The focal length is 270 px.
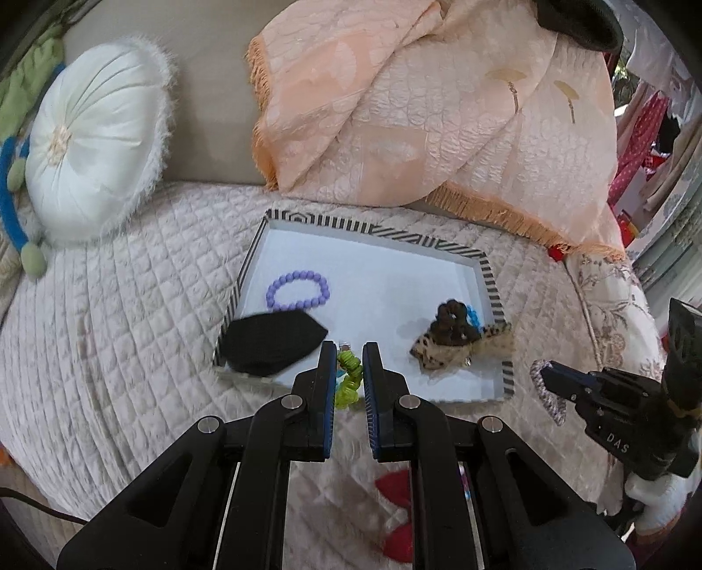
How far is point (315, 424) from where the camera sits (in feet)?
0.233

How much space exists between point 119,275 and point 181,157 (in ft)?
0.861

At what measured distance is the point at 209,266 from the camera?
12.91 inches

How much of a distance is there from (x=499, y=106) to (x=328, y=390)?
0.445m

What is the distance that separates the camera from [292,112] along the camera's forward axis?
311 mm

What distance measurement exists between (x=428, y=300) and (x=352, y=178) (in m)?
0.223

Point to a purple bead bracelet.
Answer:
[298, 292]

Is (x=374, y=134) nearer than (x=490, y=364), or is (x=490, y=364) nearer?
(x=490, y=364)

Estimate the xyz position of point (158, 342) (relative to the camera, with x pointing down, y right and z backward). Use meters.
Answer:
(0.064, -0.221, -0.256)

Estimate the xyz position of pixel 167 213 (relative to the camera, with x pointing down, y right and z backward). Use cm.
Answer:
(-12.5, -30.2, -37.1)

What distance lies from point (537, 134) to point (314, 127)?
14.77 inches

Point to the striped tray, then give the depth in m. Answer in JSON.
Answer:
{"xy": [489, 280], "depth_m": 0.353}

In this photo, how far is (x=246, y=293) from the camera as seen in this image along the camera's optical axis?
0.308 m

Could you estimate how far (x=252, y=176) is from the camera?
44.7cm

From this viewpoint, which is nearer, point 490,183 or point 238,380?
point 238,380

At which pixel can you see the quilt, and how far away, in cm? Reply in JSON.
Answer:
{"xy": [123, 333], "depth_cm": 24.8}

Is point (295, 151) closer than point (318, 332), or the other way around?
point (318, 332)

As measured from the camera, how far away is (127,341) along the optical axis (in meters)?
0.244

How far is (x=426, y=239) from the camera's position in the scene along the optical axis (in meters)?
0.371

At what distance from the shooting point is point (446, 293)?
36.0 cm
